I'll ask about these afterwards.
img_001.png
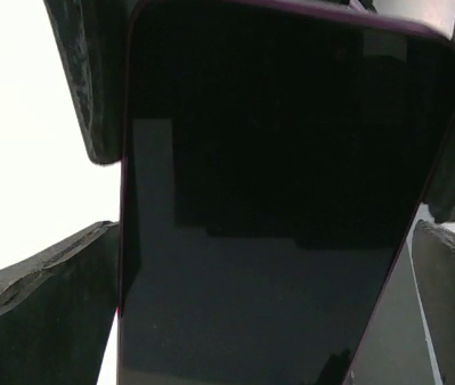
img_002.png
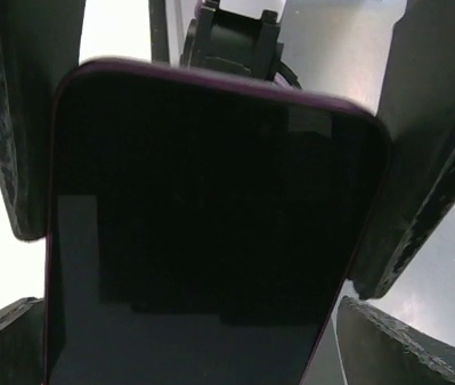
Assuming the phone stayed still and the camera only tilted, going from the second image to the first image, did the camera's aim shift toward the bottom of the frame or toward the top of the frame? toward the bottom of the frame
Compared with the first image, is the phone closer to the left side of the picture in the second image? yes
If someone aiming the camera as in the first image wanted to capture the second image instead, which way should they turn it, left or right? right
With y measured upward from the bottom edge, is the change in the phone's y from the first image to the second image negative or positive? negative
